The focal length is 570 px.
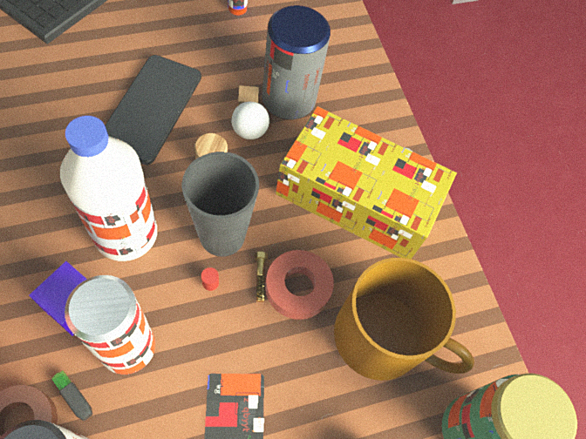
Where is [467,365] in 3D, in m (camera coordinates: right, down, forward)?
(0.154, 0.129, 0.508)

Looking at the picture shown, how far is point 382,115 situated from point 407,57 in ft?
3.49

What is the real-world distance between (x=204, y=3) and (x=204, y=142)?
241 millimetres

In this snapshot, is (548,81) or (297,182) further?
(548,81)

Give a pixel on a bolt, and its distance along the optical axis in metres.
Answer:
(260, 277), 0.589 metres

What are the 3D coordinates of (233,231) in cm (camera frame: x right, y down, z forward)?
(-5.6, 1.1, 53.7)

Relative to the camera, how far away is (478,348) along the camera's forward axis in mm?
589

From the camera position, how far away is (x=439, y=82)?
65.25 inches

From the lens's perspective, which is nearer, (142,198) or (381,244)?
(142,198)

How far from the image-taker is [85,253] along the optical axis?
1.941 feet

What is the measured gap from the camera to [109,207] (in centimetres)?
48.7

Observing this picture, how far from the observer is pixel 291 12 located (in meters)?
0.60

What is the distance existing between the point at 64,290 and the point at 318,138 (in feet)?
0.96

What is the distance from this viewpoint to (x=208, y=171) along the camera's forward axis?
0.54 m

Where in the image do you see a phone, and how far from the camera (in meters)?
[153, 105], 0.670 meters

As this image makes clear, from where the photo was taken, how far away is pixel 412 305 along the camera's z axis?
58.4 centimetres

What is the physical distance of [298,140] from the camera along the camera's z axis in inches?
23.59

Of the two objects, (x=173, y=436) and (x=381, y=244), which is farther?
(x=381, y=244)

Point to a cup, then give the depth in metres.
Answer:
(220,196), 0.587 metres

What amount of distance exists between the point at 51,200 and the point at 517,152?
4.293 feet
